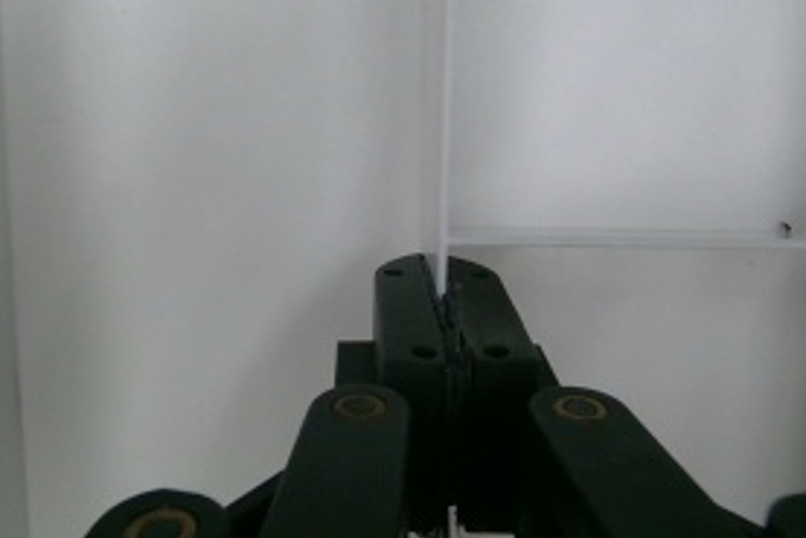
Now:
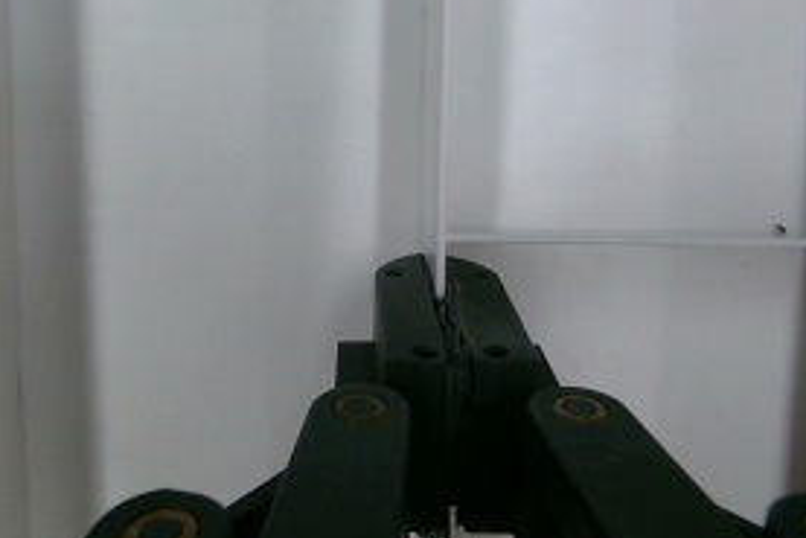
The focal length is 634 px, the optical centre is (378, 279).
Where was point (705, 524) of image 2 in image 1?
on the gripper
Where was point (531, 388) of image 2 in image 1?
on the gripper
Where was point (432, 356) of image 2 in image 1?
on the gripper
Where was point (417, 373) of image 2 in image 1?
on the gripper
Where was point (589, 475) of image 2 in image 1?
on the gripper
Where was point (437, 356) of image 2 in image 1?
on the gripper
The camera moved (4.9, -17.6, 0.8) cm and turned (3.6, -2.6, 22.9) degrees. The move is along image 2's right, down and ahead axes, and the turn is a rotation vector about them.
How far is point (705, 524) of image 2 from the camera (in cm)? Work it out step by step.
In image 1: it moves with the camera, so can't triangulate
Estimated depth ≈ 5.6 cm
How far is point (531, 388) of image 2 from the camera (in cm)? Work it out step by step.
In image 1: it moves with the camera, so can't triangulate
Estimated depth ≈ 8.3 cm
